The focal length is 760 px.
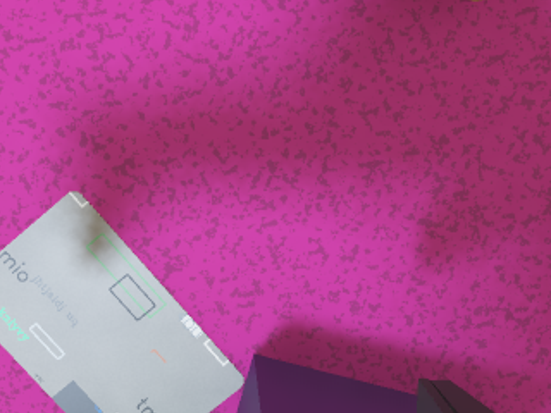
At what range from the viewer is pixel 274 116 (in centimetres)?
23.8

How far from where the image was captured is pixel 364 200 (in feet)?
0.804

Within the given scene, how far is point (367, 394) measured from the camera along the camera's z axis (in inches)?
9.69

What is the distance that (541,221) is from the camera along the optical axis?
0.822ft

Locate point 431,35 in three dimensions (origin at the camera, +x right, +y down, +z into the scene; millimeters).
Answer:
(48, -53, 237)

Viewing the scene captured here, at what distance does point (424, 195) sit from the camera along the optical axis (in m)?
0.246

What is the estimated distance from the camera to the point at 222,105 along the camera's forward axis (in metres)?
0.236

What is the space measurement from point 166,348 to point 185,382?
0.014m

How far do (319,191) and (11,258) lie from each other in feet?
0.334

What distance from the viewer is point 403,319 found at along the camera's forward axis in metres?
0.254

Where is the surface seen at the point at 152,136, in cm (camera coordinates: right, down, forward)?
(-3.9, -2.2, 23.6)

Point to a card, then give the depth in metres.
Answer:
[100,332], 0.246 metres

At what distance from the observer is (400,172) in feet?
0.801
